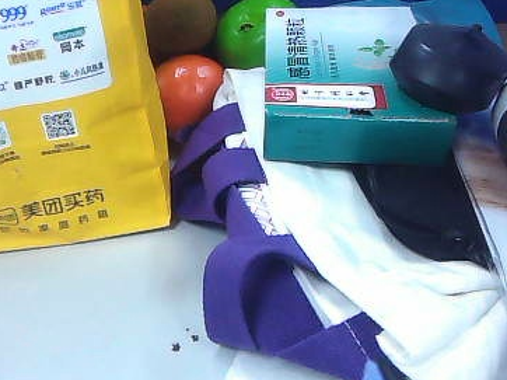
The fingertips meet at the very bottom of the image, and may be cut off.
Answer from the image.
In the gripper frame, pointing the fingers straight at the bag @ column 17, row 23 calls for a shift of 8.7 cm to the left and 5.7 cm down.
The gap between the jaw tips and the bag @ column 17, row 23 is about 28.5 cm.
